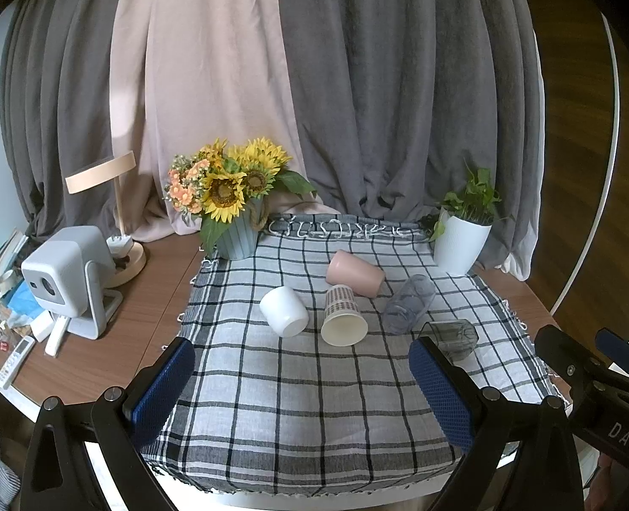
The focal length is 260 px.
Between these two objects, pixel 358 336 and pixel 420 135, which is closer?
pixel 358 336

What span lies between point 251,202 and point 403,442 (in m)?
0.491

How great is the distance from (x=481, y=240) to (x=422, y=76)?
1.302 ft

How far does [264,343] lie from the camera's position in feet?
1.305

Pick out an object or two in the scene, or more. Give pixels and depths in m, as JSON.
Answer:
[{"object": "stand", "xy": [96, 307], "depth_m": 0.336}, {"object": "wooden desk lamp", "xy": [102, 172], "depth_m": 0.354}]

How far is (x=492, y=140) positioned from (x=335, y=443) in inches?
27.85

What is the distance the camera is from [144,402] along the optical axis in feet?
0.191

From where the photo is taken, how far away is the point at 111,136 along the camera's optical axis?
0.480m

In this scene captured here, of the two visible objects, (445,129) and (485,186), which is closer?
(485,186)

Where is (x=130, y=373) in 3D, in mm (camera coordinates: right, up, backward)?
(-296, -189, -312)

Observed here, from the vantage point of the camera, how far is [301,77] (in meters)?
0.513

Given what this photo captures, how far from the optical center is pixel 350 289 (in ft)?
1.479

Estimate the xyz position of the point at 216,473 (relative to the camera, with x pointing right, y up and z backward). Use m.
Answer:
(-0.114, -0.261, -0.214)

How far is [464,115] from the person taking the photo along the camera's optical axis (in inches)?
19.60

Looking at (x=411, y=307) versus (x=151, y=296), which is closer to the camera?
(x=411, y=307)

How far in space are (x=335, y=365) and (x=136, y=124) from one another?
723 mm

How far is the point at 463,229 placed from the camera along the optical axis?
51.3 cm

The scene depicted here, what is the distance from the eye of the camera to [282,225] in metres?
0.692
